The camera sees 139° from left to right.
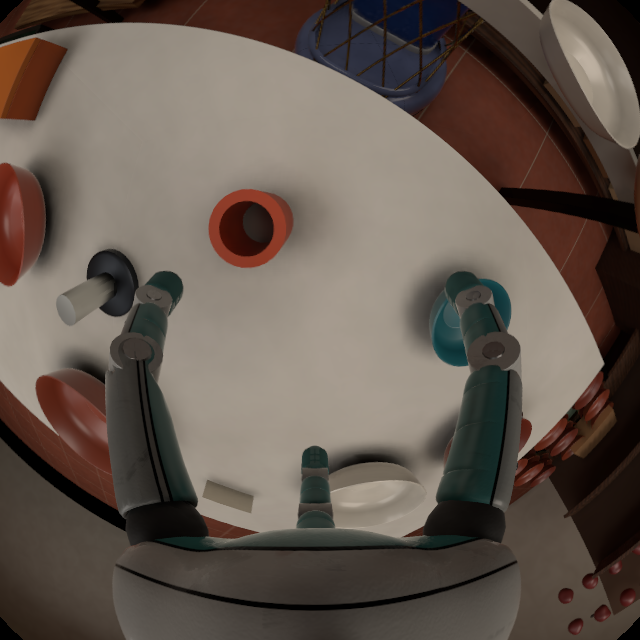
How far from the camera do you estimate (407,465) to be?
18.99 inches

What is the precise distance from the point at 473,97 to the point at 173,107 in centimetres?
126.1

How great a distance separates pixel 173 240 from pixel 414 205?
291 mm

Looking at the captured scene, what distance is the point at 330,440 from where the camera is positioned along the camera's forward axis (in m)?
0.431

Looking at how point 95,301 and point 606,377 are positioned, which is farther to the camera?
point 606,377

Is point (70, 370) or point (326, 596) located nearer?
point (326, 596)

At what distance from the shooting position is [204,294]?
0.311 meters

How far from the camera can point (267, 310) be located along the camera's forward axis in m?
0.323

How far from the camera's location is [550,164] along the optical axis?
83.3 centimetres

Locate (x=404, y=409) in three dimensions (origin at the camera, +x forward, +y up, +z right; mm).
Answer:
(404, -148, 140)

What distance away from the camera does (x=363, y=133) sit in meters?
0.234

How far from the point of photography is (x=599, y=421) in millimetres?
1036

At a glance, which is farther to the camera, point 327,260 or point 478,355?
point 327,260

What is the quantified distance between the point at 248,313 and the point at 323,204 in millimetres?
161

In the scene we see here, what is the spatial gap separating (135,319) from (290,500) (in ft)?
2.104

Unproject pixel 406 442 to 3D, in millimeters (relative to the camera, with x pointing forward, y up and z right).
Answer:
(444, -233, 164)

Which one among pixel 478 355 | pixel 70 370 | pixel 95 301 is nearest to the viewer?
pixel 478 355

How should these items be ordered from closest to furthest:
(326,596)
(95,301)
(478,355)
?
(326,596)
(478,355)
(95,301)

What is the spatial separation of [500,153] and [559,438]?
1663mm

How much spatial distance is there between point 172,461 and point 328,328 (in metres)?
0.292

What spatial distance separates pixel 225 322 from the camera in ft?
1.077

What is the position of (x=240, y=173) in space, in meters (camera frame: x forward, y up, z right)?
(0.251, 0.162, -0.088)

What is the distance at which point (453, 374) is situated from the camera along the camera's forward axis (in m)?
0.376
